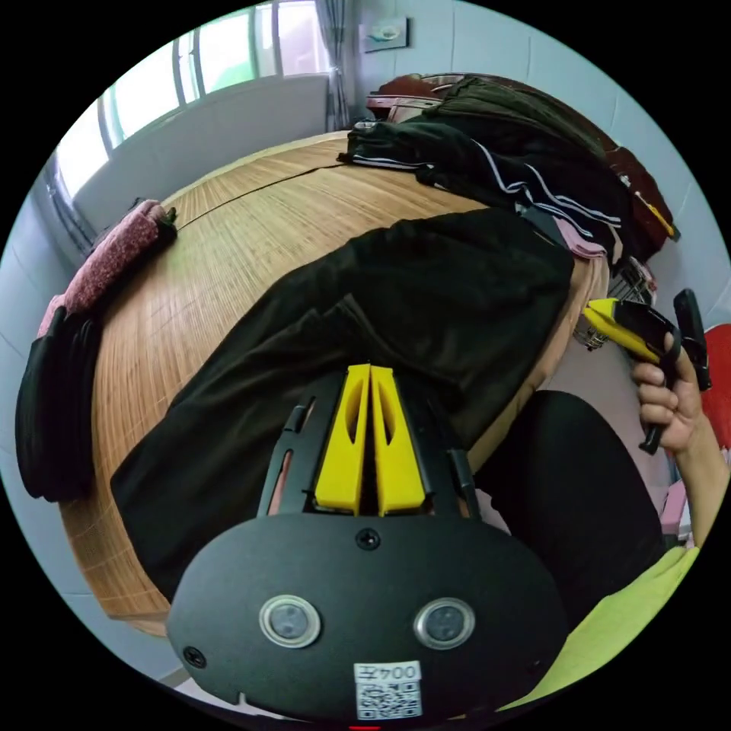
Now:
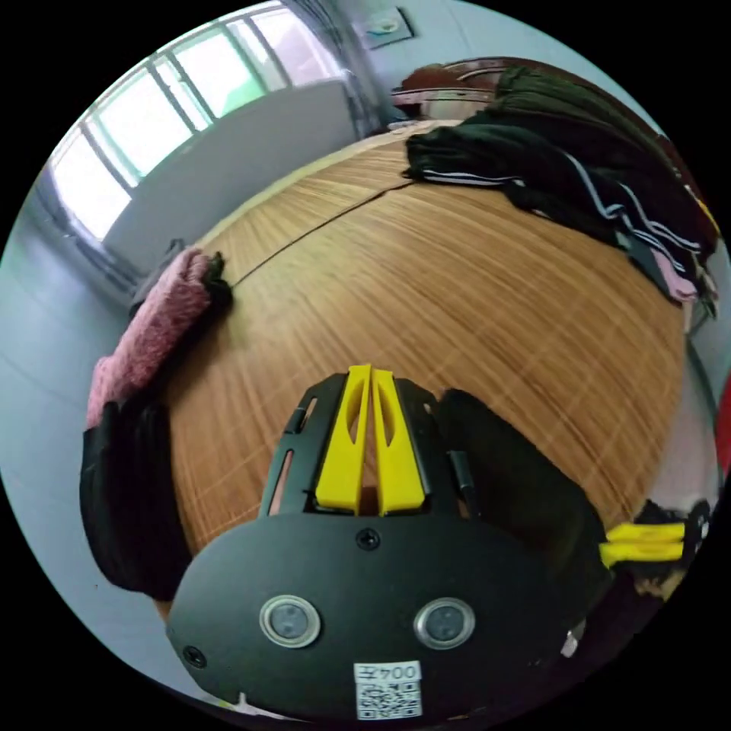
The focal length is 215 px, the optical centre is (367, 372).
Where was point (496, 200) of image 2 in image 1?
[406, 178]
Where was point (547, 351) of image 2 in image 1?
hidden
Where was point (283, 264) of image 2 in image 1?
[221, 213]
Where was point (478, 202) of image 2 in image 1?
[388, 178]
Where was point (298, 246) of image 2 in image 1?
[236, 201]
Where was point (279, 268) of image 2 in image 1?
[217, 215]
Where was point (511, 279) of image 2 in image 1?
[385, 217]
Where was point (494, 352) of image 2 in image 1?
hidden
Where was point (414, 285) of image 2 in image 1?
[307, 219]
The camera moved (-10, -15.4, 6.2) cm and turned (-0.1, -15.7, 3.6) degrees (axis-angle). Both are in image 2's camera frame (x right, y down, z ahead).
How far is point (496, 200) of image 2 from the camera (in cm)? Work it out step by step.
Match in image 1: (406, 178)
Lens distortion: too large to triangulate
Depth ≈ 33.2 cm
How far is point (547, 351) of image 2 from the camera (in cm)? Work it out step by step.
Match in image 1: hidden, so can't triangulate
Depth ≈ 19.9 cm
